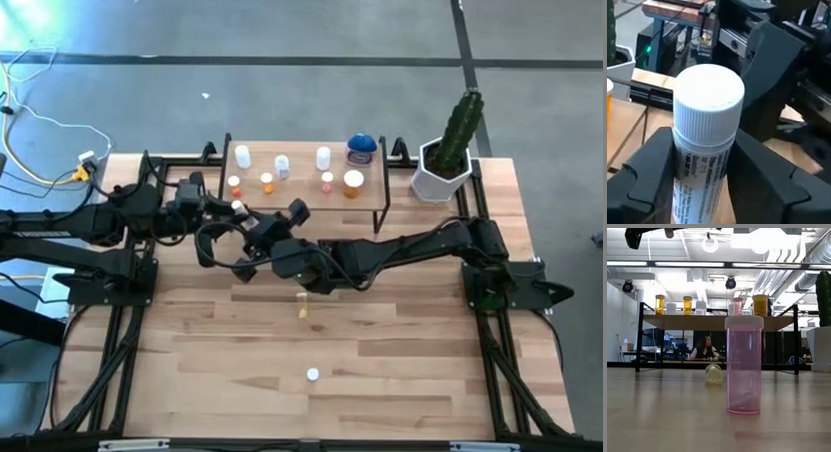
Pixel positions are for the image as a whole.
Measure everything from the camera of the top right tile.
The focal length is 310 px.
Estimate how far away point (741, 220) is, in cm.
8.6
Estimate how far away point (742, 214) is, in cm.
8.5
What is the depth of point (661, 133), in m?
0.098
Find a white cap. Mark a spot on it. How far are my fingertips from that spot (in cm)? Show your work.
Where the fingertips would meet: at (705, 143), depth ≈ 11.0 cm
White cap: at (708, 106), depth ≈ 8.1 cm
Ahead = object depth - fingertip depth = 8.1 - 11.0 = -2.9 cm
Right of the fingertips ≈ -0.2 cm
Down from the fingertips ≈ -1.5 cm
Distance = sqrt(ahead^2 + right^2 + down^2) = sqrt((-2.9)^2 + (-0.2)^2 + (-1.5)^2) = 3.3 cm
